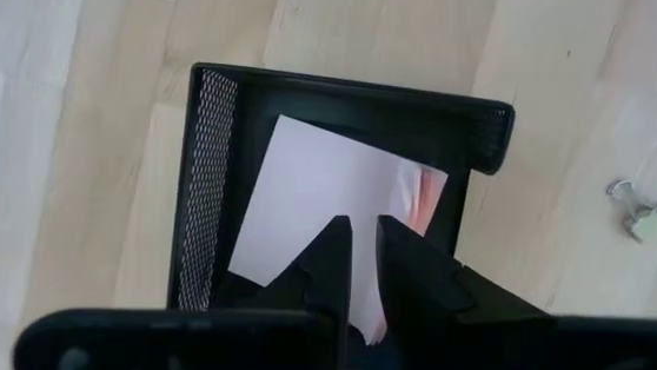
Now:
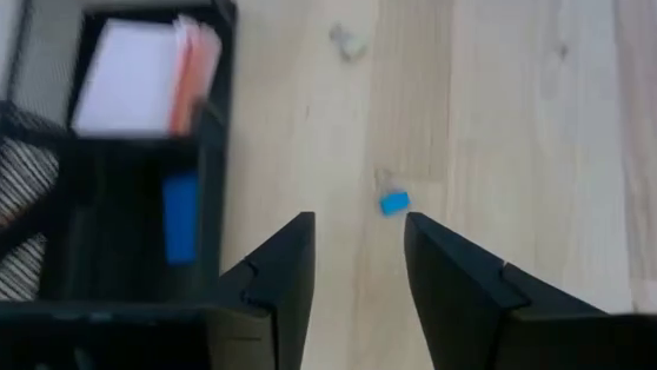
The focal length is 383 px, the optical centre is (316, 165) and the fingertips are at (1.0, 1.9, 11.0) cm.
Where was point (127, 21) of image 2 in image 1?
[309, 124]
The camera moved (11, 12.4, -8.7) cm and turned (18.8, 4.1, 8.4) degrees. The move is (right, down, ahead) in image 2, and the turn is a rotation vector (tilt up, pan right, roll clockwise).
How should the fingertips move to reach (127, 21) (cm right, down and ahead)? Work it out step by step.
Same point in image 1: (309, 124)
Lens distortion: small
Without the rotation = (309, 124) rotated by (-18.8, -4.1, -8.4) degrees = (284, 255)
Disparity in y = 255 - 21 = 234 px
Pixels from centre = 255 - 165 = 90 px
Depth = (focal length × move down - pixels from centre × move ahead) / disparity = (383 × 12.4 - 90 × (-8.7)) / 234 = (4749.2 - (-783)) / 234 = 5532.2 / 234 = 23.6 cm
Right of the camera ≈ -11.8 cm
Down from the camera ≈ -8.9 cm
Offset = (right, down, depth) - fingertips = (-11.8, -8.9, 23.6) - (1.0, 1.9, 11.0) = (-12.8, -10.8, 12.6) cm
Would the fingertips close on that exact spot? no
